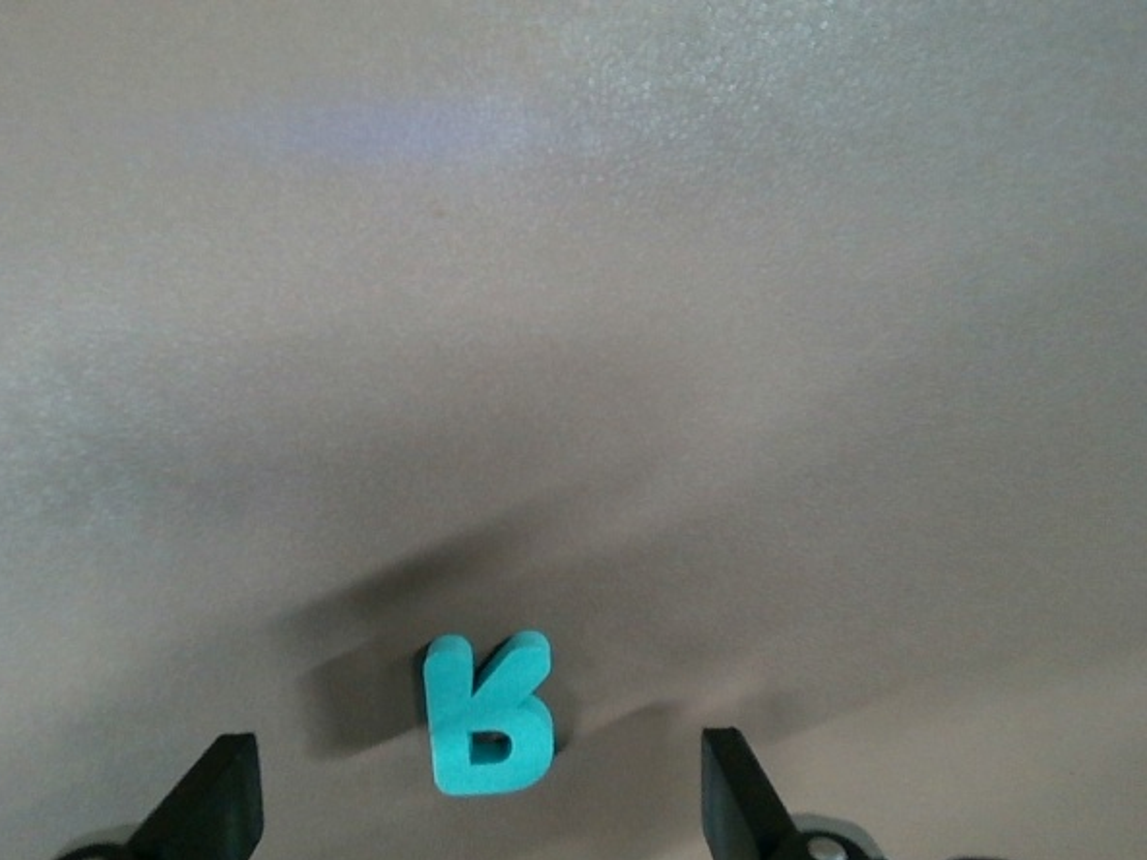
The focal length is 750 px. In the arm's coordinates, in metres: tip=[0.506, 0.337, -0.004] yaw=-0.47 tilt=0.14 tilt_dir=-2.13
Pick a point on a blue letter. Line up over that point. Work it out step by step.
Blue letter: pixel (491, 727)
Spot straight below the gripper: (481, 740)
Offset right in the image ≈ 0.003 m
Offset up in the image ≈ 0.008 m
Image right, in the arm's axes = (cos(yaw), sin(yaw)) = (cos(-0.47), sin(-0.47)) = (0.892, -0.453)
Image up, in the arm's axes = (-sin(yaw), cos(yaw)) = (0.453, 0.892)
Move = offset right × image right + offset up × image up = 0.003 × (0.892, -0.453) + 0.008 × (0.453, 0.892) = (0.006, 0.006) m
New position = tip + move = (0.506, 0.337) + (0.006, 0.006) = (0.512, 0.343) m
Length of the move = √(0.006² + 0.006²) = 0.008 m
Lined up already (within 0.02 m)? 0.008 < 0.02, so yes
